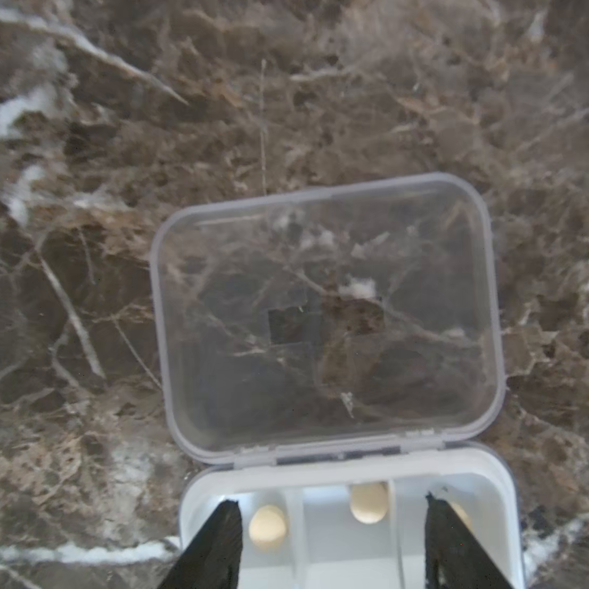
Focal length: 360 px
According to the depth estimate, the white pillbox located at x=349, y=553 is 0.11 metres from the camera.
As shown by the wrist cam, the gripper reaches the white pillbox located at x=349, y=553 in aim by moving down.
